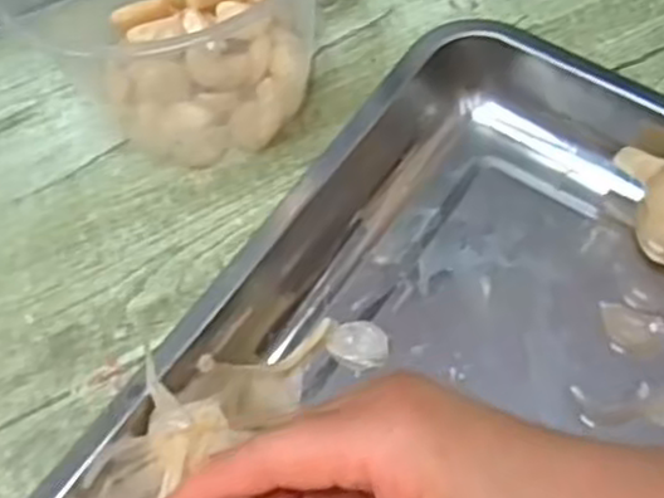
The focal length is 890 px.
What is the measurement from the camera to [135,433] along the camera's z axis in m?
0.369

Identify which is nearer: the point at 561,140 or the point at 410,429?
the point at 410,429

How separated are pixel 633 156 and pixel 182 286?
9.11 inches

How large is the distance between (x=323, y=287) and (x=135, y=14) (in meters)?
0.196

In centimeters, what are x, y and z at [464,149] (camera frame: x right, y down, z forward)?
(7.1, -5.3, 46.6)

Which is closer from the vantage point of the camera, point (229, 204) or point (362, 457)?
point (362, 457)

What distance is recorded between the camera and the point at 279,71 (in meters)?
0.481

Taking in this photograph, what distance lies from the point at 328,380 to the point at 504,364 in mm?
81

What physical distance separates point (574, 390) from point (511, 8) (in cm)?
23.7

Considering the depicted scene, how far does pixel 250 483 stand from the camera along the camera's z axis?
0.963 ft

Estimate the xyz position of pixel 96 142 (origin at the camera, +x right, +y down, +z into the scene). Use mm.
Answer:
(-132, -60, 504)

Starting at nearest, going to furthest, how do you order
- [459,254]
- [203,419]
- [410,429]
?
1. [410,429]
2. [203,419]
3. [459,254]

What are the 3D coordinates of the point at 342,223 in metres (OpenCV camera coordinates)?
(0.006, -0.013, 0.440)

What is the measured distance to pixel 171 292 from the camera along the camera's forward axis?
45.0cm

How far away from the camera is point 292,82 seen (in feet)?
1.558

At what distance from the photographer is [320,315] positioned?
42.6 cm

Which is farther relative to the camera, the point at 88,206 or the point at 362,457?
the point at 88,206

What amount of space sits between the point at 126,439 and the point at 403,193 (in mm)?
179

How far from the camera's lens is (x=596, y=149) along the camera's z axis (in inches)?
16.93

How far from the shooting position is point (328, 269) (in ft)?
1.420

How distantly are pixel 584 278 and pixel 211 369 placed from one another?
0.594 feet

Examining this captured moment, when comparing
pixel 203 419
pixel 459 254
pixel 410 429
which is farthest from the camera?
pixel 459 254

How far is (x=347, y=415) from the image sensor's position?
11.23 inches
